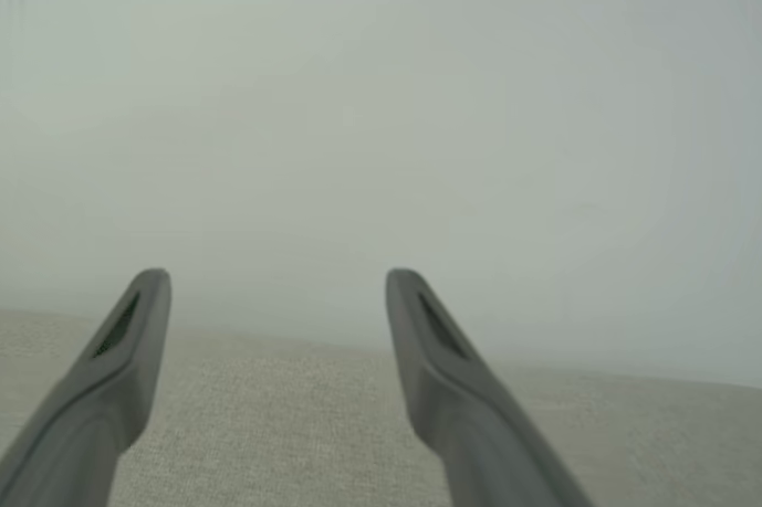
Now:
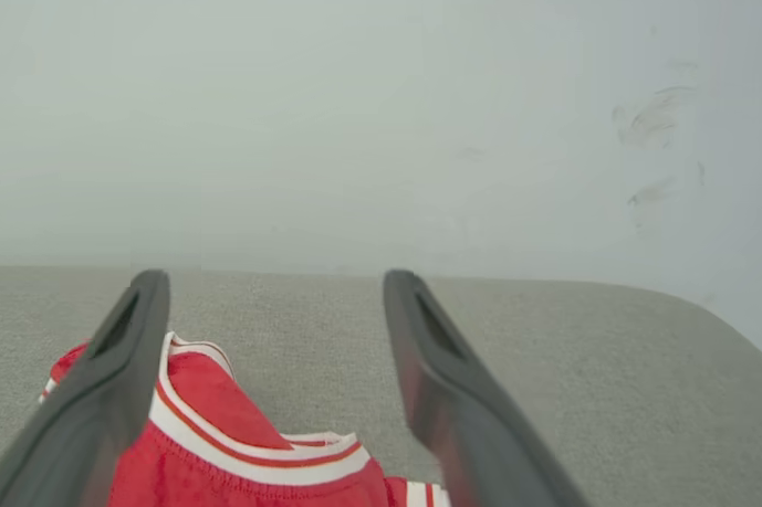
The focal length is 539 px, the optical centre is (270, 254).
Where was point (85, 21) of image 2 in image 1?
[125, 29]
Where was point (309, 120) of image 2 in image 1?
[382, 158]
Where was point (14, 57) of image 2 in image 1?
[42, 68]
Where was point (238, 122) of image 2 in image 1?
[296, 155]
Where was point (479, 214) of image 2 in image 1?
[587, 284]
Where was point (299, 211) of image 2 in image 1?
[361, 265]
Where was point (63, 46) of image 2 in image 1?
[97, 57]
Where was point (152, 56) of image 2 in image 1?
[199, 73]
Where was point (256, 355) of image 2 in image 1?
[312, 482]
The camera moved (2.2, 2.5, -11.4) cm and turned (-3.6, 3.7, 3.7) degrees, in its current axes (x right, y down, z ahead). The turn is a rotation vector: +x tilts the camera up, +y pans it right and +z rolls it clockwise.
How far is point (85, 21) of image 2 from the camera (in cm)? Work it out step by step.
Match in image 1: (125, 29)
Lens distortion: small
Without the rotation = (125, 29) rotated by (3.6, -3.7, -3.7) degrees = (66, -6)
Parallax in y = -6 - 21 = -27 px
Pixels from centre = -6 - 254 = -260 px
Depth = (focal length * move down - pixels from centre * move ahead) / parallax = (539 * 2.5 - (-260) * (-11.4)) / (-27) = (1347.5 - 2964) / (-27) = -1616.5 / (-27) = 59.9 cm
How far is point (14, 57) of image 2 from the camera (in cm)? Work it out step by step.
Match in image 1: (42, 68)
Lens distortion: small
Without the rotation = (42, 68) rotated by (3.6, -3.7, -3.7) degrees = (-20, 40)
Parallax in x = -20 - 14 = -34 px
Pixels from centre = -20 - 270 = -290 px
Depth = (focal length * move right - pixels from centre * move ahead) / parallax = (539 * 2.2 - (-290) * (-11.4)) / (-34) = (1185.8 - 3306) / (-34) = -2120.2 / (-34) = 62.4 cm
